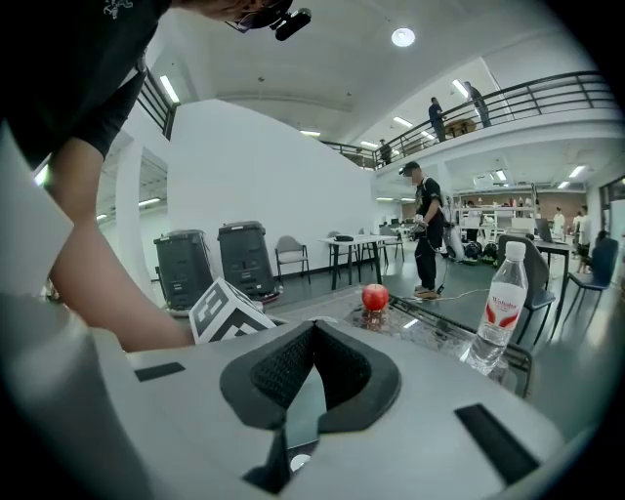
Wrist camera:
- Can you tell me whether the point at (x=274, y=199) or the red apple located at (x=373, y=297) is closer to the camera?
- The nearer one is the red apple located at (x=373, y=297).
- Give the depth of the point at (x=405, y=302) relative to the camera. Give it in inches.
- It's 16.8 inches away.
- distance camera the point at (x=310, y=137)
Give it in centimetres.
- It's about 241.0 centimetres away.
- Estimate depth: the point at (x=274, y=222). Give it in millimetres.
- About 2391 millimetres from the camera.
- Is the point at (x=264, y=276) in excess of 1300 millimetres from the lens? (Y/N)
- Y
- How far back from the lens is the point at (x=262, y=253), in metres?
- Maybe 1.746 metres.
